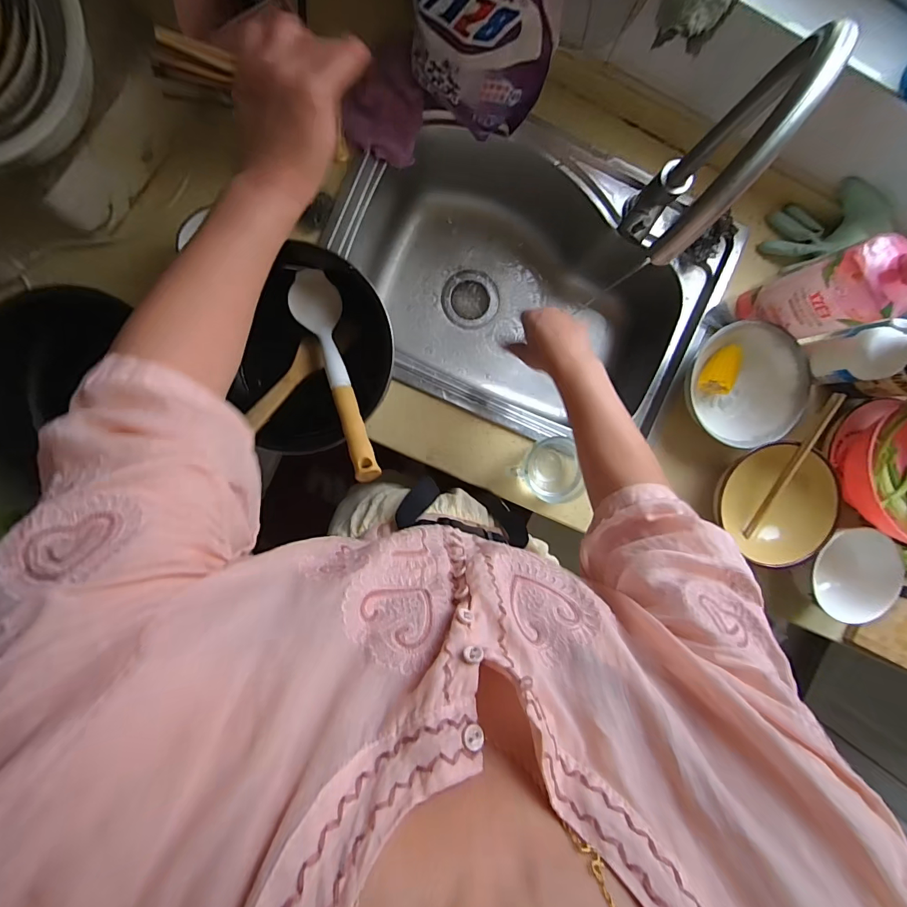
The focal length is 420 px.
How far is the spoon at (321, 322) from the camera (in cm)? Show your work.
Edge pixels: (299, 270), (380, 476)
Actual span parallel to the image plane ≈ 26.1 cm
Span in the image = sqrt((380 - 299)^2 + (476 - 270)^2) = 221 px
Depth = focal length * actual span / span in the image = 420 * 26.1 / 221 = 49.6 cm
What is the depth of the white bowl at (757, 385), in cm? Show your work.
Edge pixels: (749, 320), (749, 451)
Actual span parallel to the image plane ≈ 19.2 cm
Span in the image = 451 - 320 = 131 px
Depth = focal length * actual span / span in the image = 420 * 19.2 / 131 = 61.6 cm
